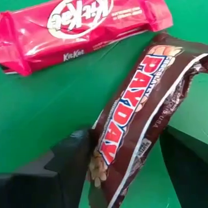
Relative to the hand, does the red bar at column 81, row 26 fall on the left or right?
left
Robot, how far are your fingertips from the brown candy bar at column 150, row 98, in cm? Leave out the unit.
3.5
